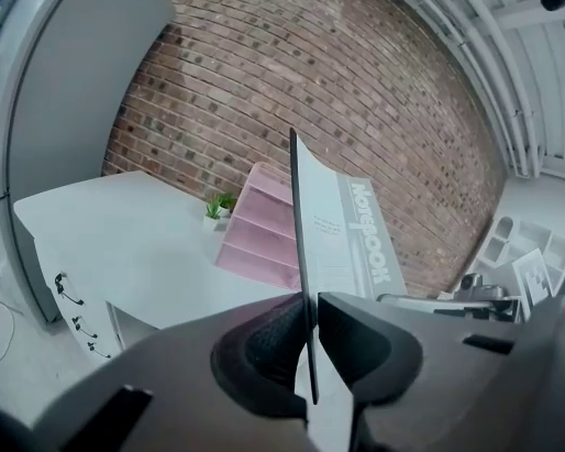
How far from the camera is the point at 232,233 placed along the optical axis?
16.34 inches

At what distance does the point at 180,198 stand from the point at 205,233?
25.2 centimetres

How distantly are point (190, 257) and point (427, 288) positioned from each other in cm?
201.1

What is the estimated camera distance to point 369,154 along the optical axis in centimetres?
73.9

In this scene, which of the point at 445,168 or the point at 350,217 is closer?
the point at 350,217

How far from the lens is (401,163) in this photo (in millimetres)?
769

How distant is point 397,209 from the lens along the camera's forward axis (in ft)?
2.897

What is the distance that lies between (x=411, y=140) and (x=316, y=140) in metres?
0.609

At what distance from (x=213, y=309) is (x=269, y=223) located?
0.773 feet

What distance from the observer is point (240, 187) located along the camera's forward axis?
0.751m

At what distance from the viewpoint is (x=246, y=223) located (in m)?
0.406

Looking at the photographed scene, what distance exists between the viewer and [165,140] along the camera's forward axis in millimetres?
630

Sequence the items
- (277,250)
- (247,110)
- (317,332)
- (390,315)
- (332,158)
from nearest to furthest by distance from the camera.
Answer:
(390,315), (317,332), (277,250), (247,110), (332,158)

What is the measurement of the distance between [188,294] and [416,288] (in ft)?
5.854

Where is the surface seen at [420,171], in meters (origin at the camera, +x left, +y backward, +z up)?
(-0.867, -0.797, 0.342)

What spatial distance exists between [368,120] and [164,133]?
982 millimetres

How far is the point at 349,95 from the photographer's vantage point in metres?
0.615

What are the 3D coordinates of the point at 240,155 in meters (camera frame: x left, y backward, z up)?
(0.194, -0.696, 0.308)

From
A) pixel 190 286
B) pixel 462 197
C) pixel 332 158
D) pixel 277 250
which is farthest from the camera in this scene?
pixel 462 197

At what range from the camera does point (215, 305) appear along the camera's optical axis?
341 millimetres

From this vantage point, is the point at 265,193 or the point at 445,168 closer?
the point at 265,193

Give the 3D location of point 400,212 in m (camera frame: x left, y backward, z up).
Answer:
(-0.752, -0.896, 0.075)

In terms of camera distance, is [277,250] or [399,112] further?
[399,112]
